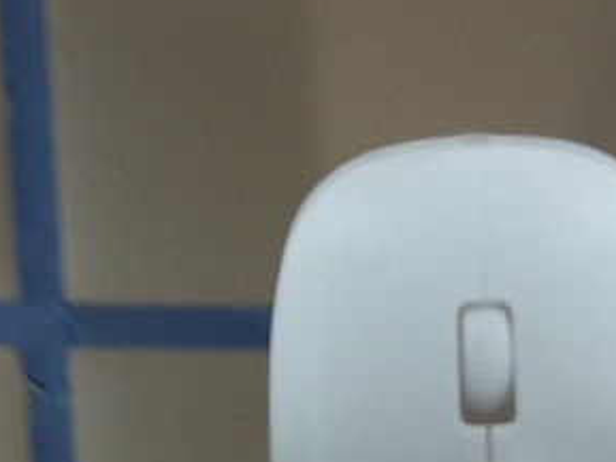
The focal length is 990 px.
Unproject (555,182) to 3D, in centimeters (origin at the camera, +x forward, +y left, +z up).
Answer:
(13.1, -3.3, 0.7)

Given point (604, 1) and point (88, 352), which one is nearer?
point (604, 1)

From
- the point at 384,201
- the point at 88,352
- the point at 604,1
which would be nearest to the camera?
the point at 384,201

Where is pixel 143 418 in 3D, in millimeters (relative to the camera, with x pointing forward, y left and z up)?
(221, 35, -41)

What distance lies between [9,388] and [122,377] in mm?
25

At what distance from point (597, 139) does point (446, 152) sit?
0.079 meters

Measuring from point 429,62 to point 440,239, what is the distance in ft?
0.252

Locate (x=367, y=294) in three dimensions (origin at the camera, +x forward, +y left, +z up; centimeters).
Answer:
(13.4, -0.8, -0.9)

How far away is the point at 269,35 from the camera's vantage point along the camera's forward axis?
0.660 ft

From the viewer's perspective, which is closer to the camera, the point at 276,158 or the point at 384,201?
the point at 384,201

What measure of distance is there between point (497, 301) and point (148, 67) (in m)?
0.102

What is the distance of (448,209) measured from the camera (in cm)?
13.2

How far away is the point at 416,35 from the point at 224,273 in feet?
0.210

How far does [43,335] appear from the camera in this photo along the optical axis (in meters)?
0.219

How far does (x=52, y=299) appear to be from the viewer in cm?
21.7

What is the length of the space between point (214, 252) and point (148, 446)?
0.047 m

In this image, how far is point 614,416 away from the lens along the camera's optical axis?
0.435ft

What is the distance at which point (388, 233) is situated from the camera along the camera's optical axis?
133 millimetres

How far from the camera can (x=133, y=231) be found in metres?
0.212

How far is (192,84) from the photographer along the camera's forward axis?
20.5 centimetres

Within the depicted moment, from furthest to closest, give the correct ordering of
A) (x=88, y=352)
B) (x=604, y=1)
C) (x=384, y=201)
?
(x=88, y=352), (x=604, y=1), (x=384, y=201)

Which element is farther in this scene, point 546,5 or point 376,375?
point 546,5

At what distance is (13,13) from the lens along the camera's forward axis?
205mm
